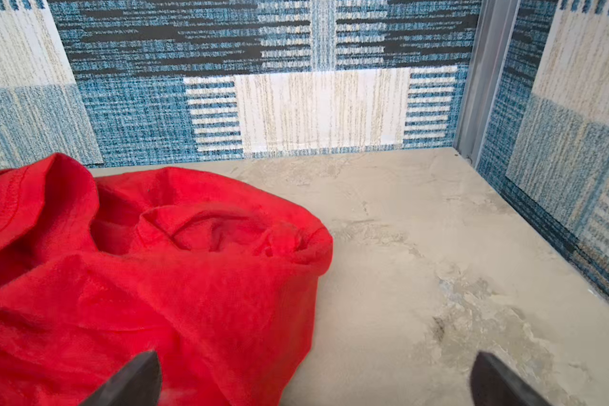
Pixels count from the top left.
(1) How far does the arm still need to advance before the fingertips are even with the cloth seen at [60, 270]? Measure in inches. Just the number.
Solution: 2.2
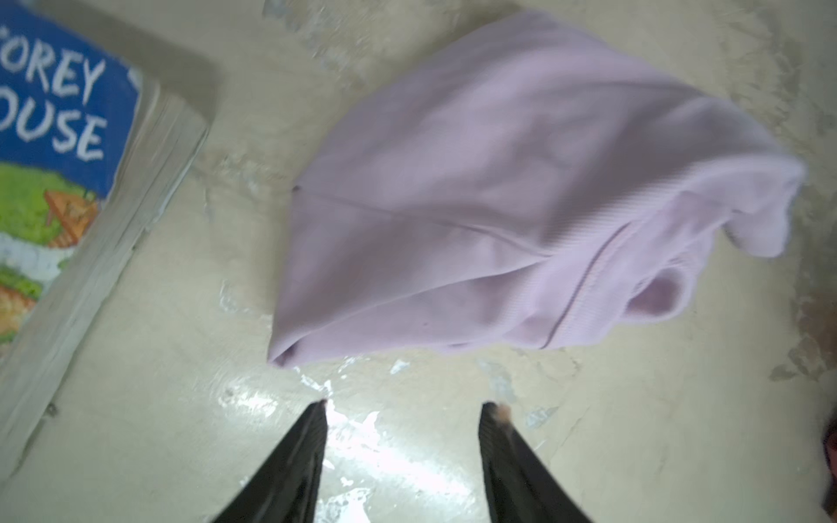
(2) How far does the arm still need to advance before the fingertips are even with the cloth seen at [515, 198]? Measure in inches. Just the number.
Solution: 2.5
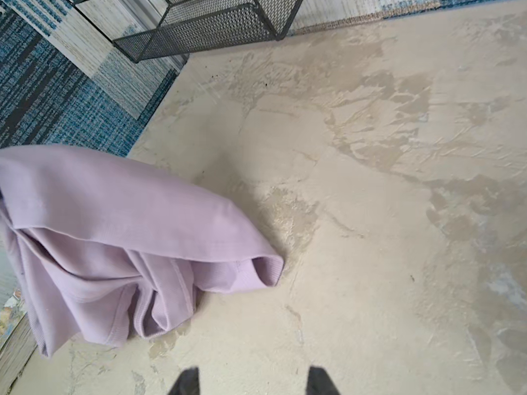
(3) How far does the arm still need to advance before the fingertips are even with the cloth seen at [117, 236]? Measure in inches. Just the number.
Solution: 6.1
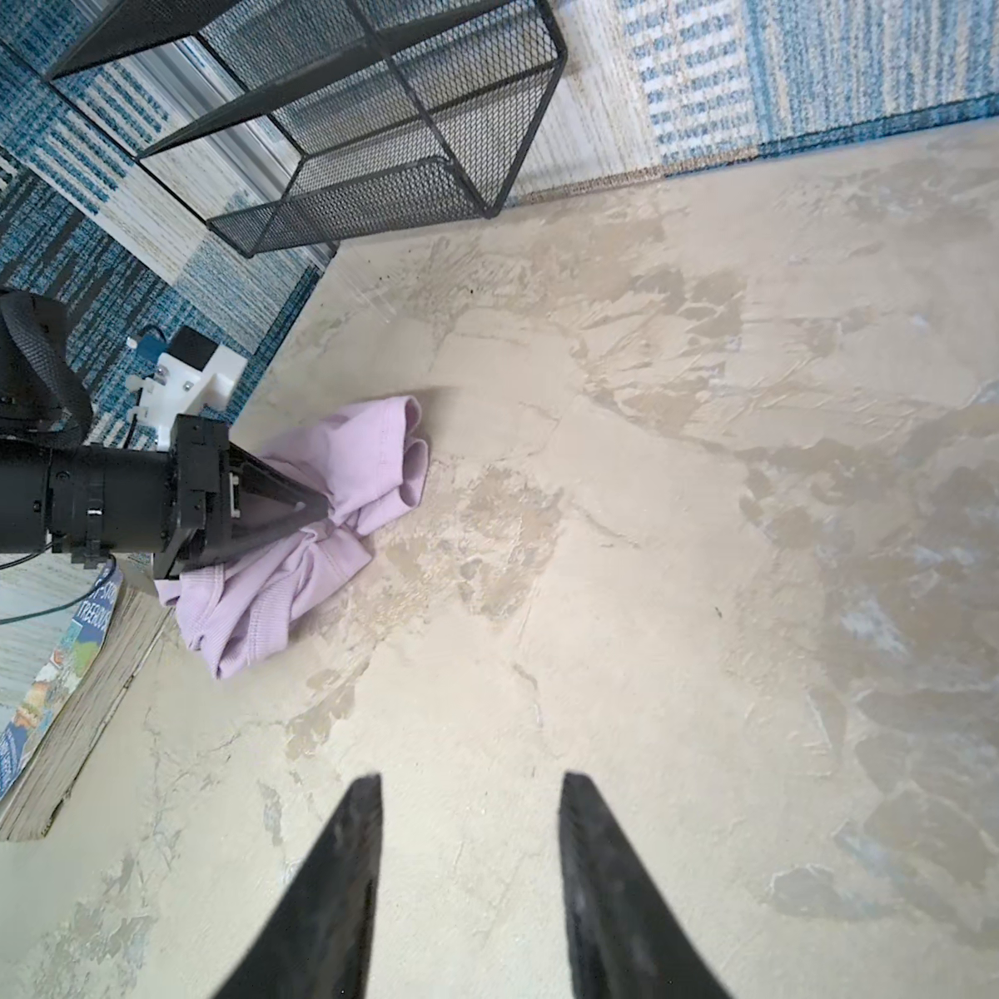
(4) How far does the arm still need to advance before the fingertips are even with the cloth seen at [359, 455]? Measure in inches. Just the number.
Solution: 11.9
